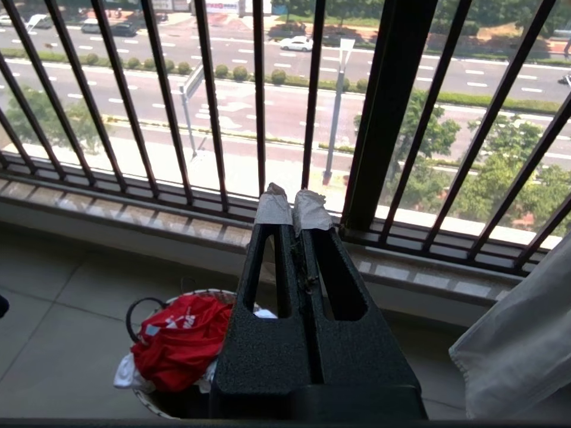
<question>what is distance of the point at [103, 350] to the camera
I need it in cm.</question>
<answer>About 127 centimetres.</answer>
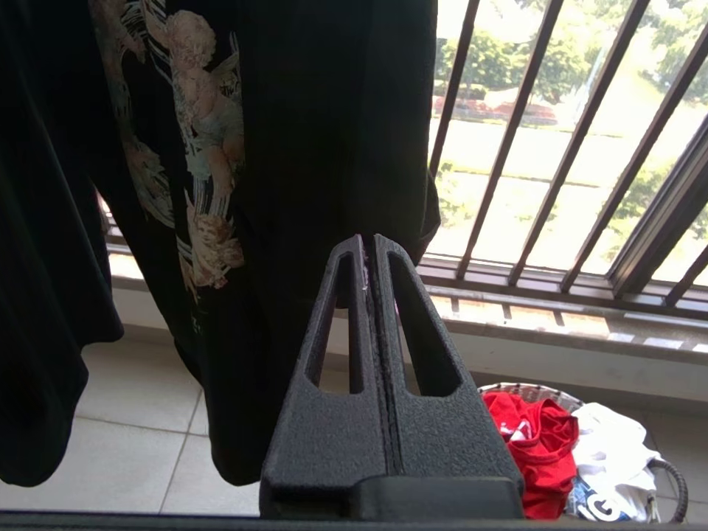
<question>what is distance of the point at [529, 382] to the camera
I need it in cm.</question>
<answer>About 130 centimetres.</answer>
